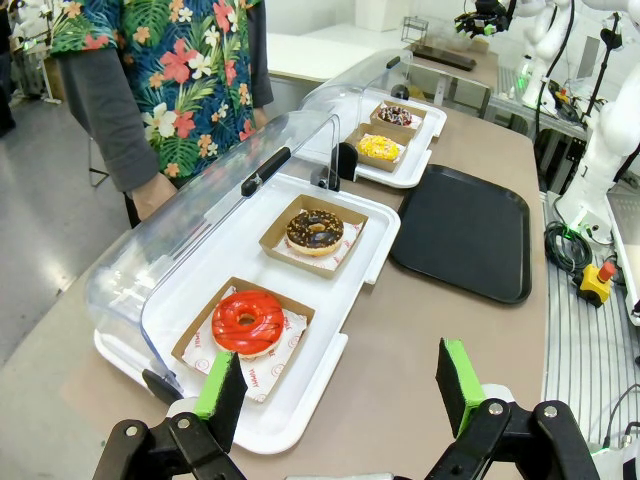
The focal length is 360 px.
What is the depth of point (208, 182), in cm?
39.7
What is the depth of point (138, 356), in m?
0.354
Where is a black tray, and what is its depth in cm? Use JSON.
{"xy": [463, 235], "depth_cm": 64.3}
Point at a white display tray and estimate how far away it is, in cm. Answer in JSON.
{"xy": [272, 425], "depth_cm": 38.2}
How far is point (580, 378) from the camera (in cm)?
58.0
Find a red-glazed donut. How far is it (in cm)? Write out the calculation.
Position in the image: (247, 324)
Opposite edges: (212, 324), (283, 324)
Size in the image = 283 - 212 = 71 px
Actual size ≈ 9.1 cm
Distance = focal length * actual size / size in the image = 360 * 9.1 / 71 = 46.1 cm
